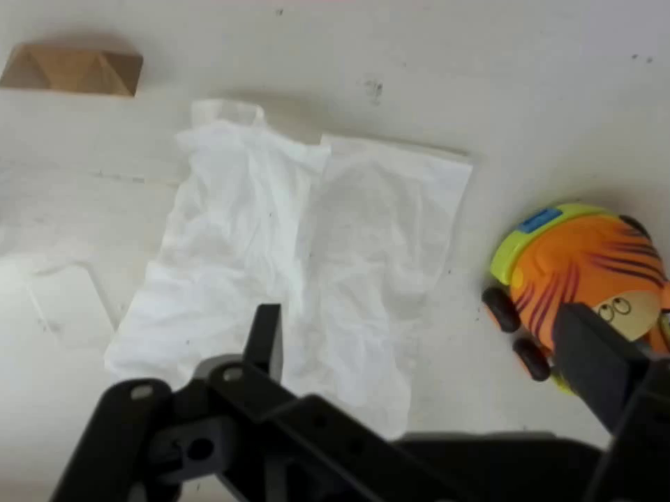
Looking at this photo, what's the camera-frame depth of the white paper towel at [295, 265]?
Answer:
309 millimeters
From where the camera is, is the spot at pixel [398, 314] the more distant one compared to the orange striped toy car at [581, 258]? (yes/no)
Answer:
yes
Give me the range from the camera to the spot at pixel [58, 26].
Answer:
258 millimeters
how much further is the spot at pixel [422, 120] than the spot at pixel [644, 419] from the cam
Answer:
195 millimeters
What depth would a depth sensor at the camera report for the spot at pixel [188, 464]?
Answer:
113 millimeters
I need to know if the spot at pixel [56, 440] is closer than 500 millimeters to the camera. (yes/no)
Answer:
yes
